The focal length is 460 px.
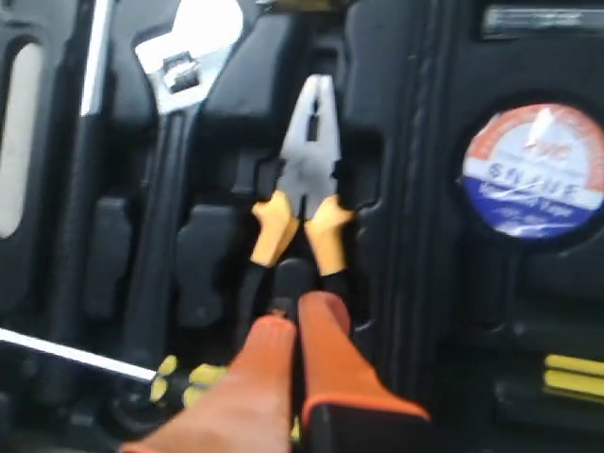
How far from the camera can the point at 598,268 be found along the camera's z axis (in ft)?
0.536

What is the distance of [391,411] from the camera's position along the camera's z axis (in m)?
0.070

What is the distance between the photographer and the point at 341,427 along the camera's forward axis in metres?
0.064

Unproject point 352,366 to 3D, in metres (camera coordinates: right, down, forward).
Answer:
(0.009, 0.029, 0.084)

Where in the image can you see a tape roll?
[533, 170]

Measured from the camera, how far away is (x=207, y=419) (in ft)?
0.217

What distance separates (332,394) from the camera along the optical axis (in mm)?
74

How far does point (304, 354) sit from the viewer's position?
0.302ft

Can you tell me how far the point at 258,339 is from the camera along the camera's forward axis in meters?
0.093

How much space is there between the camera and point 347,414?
6.8 cm

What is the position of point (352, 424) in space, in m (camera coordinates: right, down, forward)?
(0.007, 0.031, 0.066)

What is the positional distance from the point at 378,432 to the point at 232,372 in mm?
28
